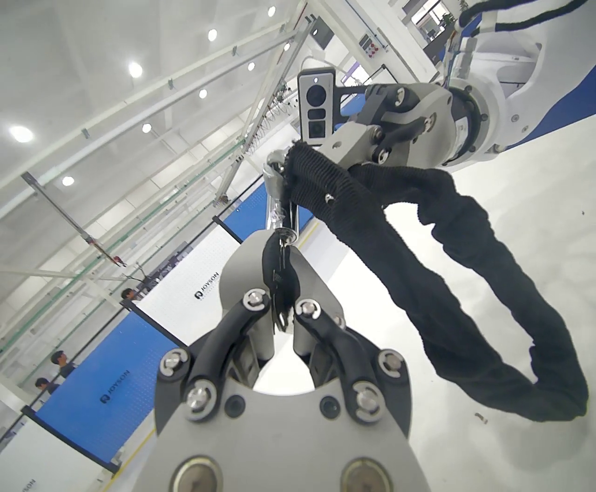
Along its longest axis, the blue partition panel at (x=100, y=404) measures 139.7 centimeters.
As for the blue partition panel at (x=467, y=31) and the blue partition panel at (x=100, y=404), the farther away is the blue partition panel at (x=100, y=404).
